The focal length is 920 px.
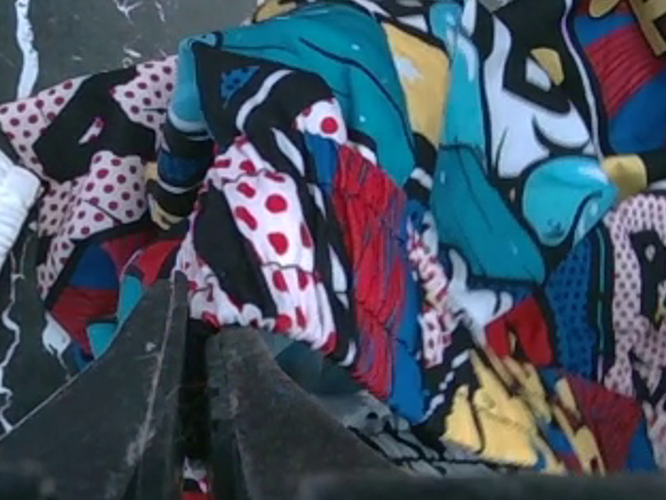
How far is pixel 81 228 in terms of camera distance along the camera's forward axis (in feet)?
0.986

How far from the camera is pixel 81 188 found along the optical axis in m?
0.307

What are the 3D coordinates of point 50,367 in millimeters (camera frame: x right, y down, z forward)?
(-104, 43, 330)

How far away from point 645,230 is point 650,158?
23 mm

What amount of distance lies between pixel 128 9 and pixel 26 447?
285 millimetres

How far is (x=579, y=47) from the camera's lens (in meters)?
0.302

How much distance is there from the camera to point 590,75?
0.302m

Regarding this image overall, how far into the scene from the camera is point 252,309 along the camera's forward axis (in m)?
0.129

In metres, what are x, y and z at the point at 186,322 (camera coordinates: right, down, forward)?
(-0.022, 0.011, 0.134)

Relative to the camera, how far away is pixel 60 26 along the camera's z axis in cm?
33.5

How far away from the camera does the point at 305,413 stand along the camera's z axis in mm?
93

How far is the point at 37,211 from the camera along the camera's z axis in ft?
1.083

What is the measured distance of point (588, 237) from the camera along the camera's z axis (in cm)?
29.6

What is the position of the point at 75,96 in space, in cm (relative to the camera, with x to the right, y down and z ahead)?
(-9.2, -5.4, 31.6)
